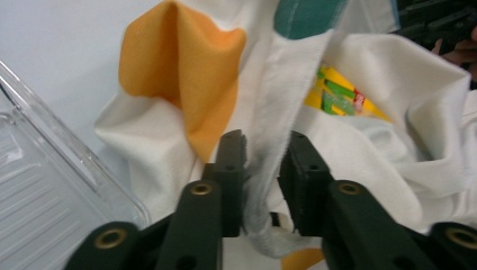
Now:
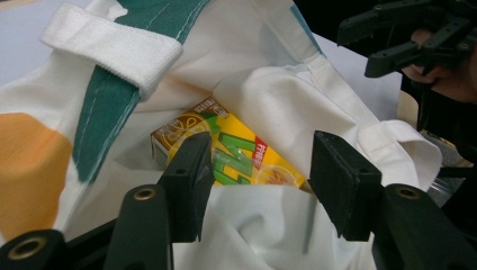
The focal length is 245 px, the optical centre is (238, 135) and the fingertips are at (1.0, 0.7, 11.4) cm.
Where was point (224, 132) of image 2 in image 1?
[328, 79]
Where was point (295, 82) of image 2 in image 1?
[398, 41]
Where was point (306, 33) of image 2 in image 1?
[393, 10]
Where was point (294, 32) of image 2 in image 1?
[382, 8]
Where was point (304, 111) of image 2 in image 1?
[402, 70]
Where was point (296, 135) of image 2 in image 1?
[393, 90]
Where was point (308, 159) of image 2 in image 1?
[402, 113]
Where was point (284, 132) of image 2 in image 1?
[381, 86]
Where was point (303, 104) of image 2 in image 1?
[405, 60]
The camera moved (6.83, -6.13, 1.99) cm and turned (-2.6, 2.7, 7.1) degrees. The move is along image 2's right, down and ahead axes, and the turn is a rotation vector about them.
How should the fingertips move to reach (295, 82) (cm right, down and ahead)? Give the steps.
In image 1: (398, 41)
Lens distortion: small
Without the rotation = (398, 41) rotated by (2.6, -2.7, -7.1) degrees = (372, 13)
Parallax in x = 372 - 295 = 77 px
Pixels from centre = 372 - 238 = 134 px
Depth = (focal length · move right - pixels from centre · move ahead) / parallax = (245 · 6.83 - 134 · 1.99) / 77 = (1673.35 - 266.66) / 77 = 1406.69 / 77 = 18.3 cm
Right of the camera = (x - centre x) · depth / focal length = (295 - 238) · 18.3 / 245 = 4.3 cm
Down from the camera = (y - centre y) · depth / focal length = (82 - 135) · 18.3 / 245 = -4.0 cm
Offset = (right, down, depth) - fingertips = (4.3, -4.0, 18.3) - (1.0, 0.7, 11.4) = (3.3, -4.7, 6.9) cm
Between the fingers? no
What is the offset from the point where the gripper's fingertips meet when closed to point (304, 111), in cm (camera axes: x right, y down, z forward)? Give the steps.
In image 1: (402, 70)
Lens distortion: small
Without the rotation = (402, 70) rotated by (2.6, -2.7, -7.1) degrees = (378, 41)
Parallax in x = 378 - 304 = 74 px
Pixels from centre = 378 - 238 = 140 px
Depth = (focal length · move right - pixels from centre · move ahead) / parallax = (245 · 6.83 - 140 · 1.99) / 74 = (1673.35 - 278.6) / 74 = 1394.75 / 74 = 18.8 cm
Right of the camera = (x - centre x) · depth / focal length = (304 - 238) · 18.8 / 245 = 5.1 cm
Down from the camera = (y - centre y) · depth / focal length = (111 - 135) · 18.8 / 245 = -1.8 cm
Offset = (right, down, depth) - fingertips = (5.1, -1.8, 18.8) - (1.0, 0.7, 11.4) = (4.1, -2.5, 7.4) cm
Between the fingers? no
